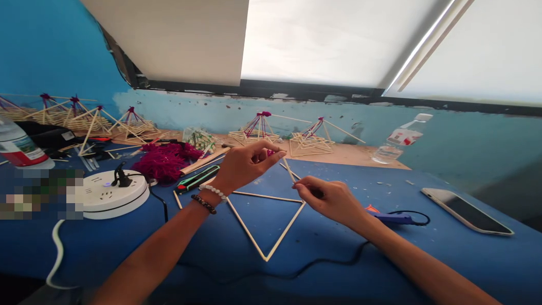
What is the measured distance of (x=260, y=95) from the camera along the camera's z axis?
0.708m

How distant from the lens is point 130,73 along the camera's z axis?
56.5 centimetres

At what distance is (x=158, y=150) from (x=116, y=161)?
0.626 feet

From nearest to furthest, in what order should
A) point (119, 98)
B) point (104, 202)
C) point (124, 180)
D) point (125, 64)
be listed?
point (104, 202) < point (124, 180) < point (125, 64) < point (119, 98)

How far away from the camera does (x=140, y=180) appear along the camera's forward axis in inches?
11.44

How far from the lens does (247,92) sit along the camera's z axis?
688mm

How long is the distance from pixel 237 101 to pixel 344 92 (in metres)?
0.432

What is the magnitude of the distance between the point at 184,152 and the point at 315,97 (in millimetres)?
604

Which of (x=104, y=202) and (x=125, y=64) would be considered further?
(x=125, y=64)

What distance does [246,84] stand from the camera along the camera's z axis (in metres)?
0.662

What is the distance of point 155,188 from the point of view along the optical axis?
343 millimetres

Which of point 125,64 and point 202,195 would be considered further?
point 125,64

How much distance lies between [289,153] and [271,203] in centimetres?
32.6

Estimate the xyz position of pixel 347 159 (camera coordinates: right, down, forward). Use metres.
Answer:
(0.283, 0.037, 0.714)

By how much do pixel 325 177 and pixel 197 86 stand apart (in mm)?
654

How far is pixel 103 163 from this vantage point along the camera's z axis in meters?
0.389

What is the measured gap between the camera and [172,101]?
66.0 centimetres

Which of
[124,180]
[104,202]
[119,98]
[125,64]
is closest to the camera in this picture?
[104,202]

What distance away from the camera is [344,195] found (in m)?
0.299

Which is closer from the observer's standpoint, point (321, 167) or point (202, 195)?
point (202, 195)

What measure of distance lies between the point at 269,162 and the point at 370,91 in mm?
728

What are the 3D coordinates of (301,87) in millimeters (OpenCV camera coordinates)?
(110, -337, 717)

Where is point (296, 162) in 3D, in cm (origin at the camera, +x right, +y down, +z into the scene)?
(8.1, 4.9, 60.2)
